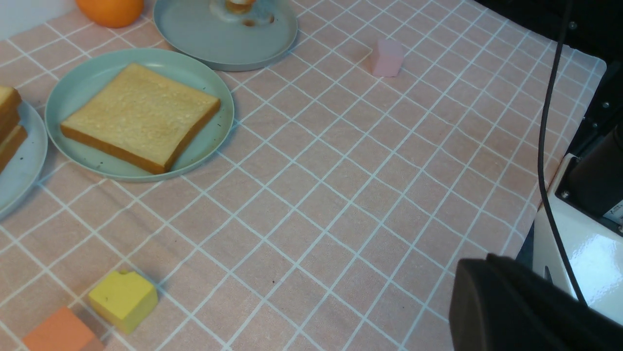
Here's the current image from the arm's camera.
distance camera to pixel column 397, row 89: 665 millimetres
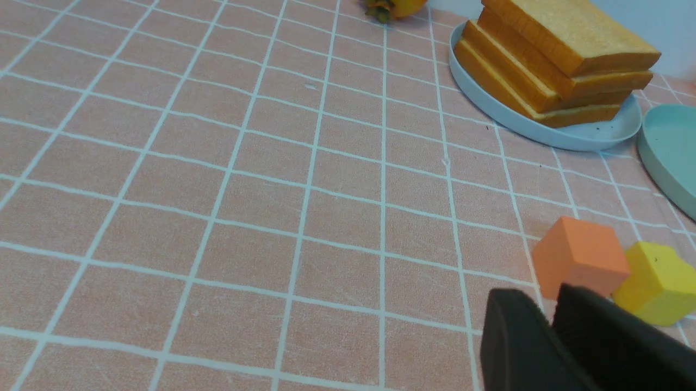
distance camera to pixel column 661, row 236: 365 millimetres
